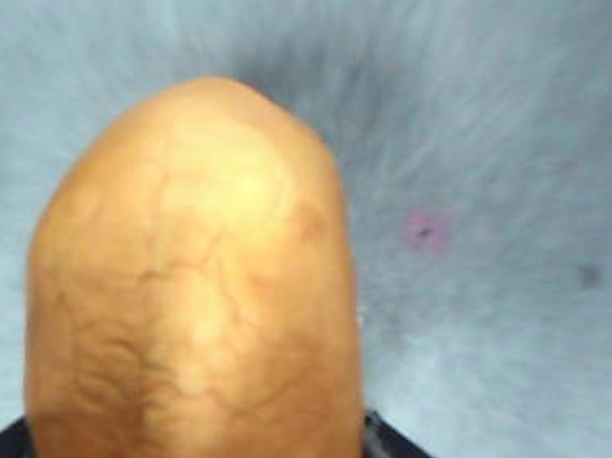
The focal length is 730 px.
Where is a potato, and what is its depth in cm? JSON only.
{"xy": [193, 377], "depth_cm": 9.1}
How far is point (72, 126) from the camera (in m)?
0.177
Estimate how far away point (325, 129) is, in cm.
17.1
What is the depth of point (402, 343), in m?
0.174
